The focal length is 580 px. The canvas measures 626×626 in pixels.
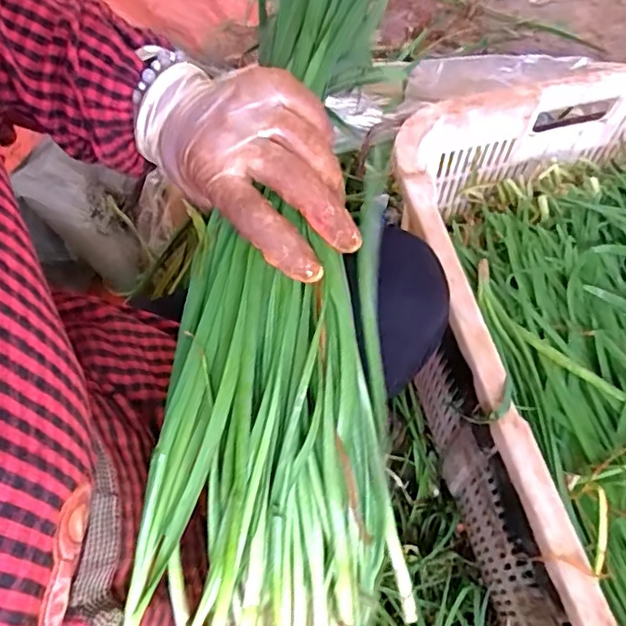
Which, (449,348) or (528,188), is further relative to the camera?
(528,188)

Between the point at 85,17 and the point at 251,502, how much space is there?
29.8cm

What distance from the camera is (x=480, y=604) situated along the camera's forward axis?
2.177ft

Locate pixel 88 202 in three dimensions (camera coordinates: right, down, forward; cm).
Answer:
(-33.4, -16.3, 84.9)

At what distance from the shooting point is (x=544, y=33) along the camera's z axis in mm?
1243

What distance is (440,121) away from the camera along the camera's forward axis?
0.64 m

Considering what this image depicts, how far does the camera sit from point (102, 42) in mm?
340

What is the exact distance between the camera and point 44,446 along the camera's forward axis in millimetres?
222

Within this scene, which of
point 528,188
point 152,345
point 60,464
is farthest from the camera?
point 528,188

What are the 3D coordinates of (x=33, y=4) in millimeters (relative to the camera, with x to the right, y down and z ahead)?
(-169, -186, 349)

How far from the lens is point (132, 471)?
334mm

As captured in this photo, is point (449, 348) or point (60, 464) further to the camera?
point (449, 348)

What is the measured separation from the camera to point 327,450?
0.31m

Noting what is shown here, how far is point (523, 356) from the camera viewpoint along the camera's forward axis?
0.59 m

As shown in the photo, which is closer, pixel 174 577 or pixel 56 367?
pixel 56 367

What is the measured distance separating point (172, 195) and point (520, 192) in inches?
18.75

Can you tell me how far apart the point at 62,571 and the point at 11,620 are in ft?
0.10

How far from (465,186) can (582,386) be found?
0.981 ft

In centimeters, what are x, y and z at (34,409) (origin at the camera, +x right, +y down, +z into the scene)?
(-11.2, 3.9, 22.4)

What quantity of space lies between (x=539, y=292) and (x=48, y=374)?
0.51m

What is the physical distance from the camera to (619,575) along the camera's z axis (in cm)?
47.1

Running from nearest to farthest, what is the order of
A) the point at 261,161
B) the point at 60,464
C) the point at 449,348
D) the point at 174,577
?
the point at 60,464, the point at 261,161, the point at 174,577, the point at 449,348

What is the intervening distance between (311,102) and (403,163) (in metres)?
0.30
